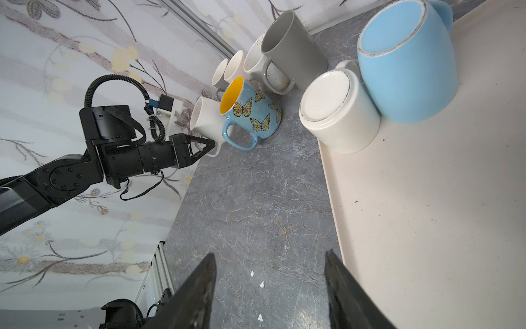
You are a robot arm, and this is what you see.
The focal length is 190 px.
Tell me the sideways offset of the blue butterfly mug at pixel [249, 110] relative to the end effector. Give it in inches. Tell me briefly.
Close to 1.5in to the left.
Tell me the sideways offset of the handle at pixel [448, 16] relative to the end effector. Give it in inches. Tell me briefly.
Close to 7.0in to the right.
by how far is the blue butterfly mug at pixel [249, 110] above or below the gripper axis in the wrist cam image
Give it in inches. Tell me briefly.
Estimate: 0.2in up.
Looking at this wrist-camera photo, should the end effector go up or down to be pointed right at the handle at pixel [448, 16]? Answer in a sentence.
It has to go up to point at the handle at pixel [448, 16].
How far is the blue butterfly mug at pixel [249, 110] beyond where the jaws currently end, along the gripper axis (inches)? Tell me briefly.
Still 12.2in.
